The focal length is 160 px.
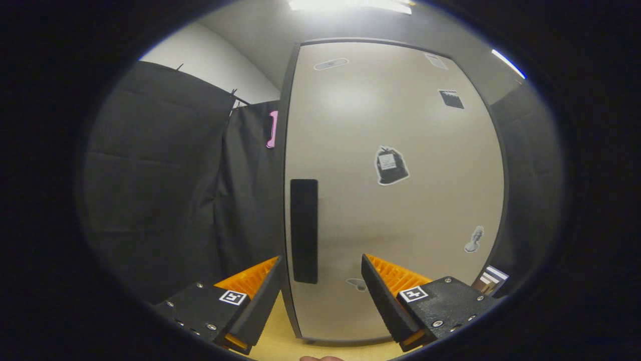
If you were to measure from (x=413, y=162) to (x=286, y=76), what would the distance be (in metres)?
0.242

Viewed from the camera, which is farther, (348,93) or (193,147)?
(193,147)

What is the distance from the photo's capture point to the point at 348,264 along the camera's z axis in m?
0.188

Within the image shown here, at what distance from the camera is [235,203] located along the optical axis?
3.269 ft

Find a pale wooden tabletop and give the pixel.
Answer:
(280,346)

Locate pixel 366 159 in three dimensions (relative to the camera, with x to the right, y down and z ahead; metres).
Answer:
(0.048, -0.037, 0.185)

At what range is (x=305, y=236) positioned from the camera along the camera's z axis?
0.164 meters

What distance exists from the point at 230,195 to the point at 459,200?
3.901ft

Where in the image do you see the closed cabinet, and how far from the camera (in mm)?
[395,200], 179 mm

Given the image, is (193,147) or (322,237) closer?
(322,237)

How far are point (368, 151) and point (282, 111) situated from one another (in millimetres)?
134

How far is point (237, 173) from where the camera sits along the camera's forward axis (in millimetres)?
1044

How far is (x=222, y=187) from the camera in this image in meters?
1.030

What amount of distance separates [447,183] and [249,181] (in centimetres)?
108.9

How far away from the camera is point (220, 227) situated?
96.9cm

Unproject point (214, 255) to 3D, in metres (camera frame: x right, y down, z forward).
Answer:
(-0.802, 0.574, 0.895)

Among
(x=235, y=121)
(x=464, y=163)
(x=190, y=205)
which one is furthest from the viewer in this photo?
(x=235, y=121)

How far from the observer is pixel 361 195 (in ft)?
0.610

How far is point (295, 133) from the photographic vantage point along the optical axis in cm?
19.9
